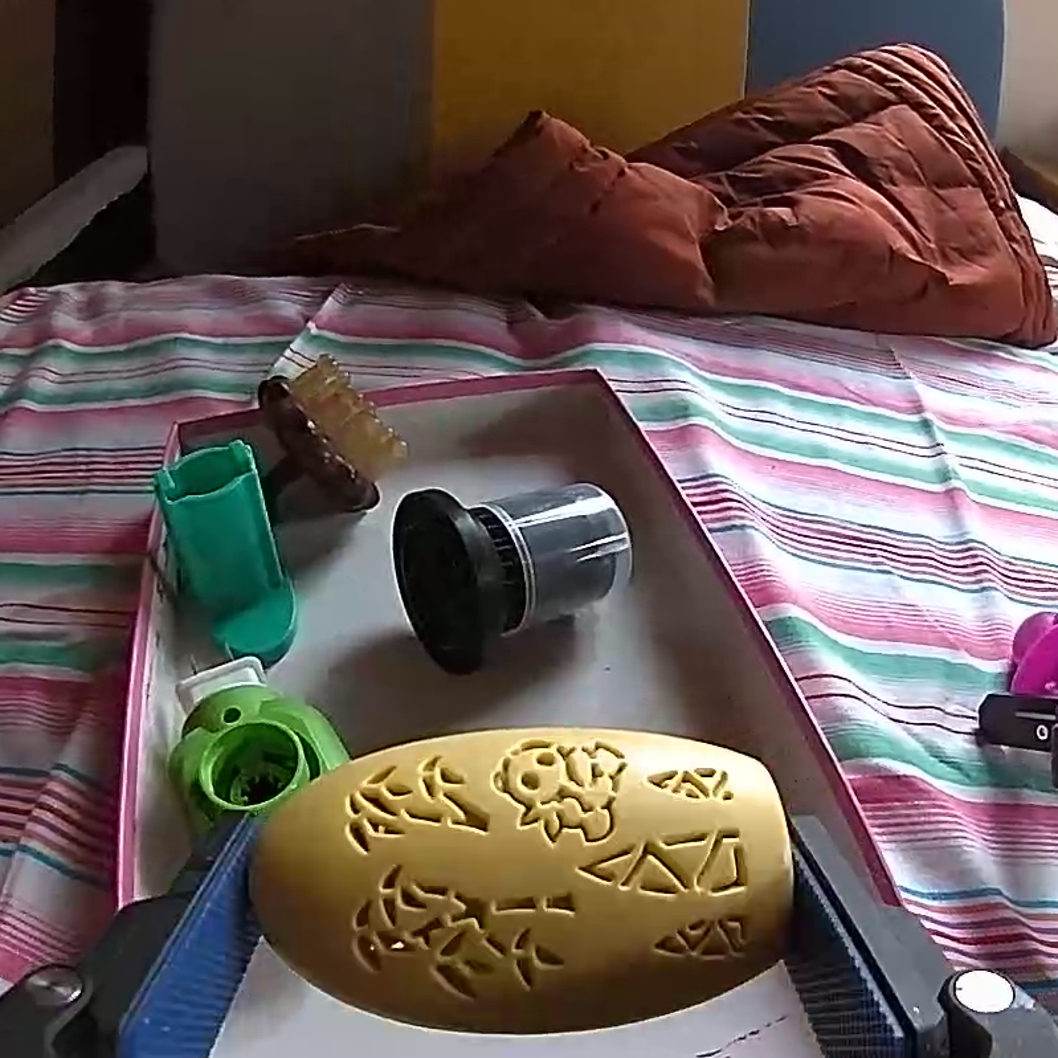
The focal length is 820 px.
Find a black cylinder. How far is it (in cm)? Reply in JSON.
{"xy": [510, 574], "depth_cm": 24.0}
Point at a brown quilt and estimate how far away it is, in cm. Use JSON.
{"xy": [788, 223], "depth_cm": 44.1}
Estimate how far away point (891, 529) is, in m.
0.337
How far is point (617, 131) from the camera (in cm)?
85.2
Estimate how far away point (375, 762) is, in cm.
10.7
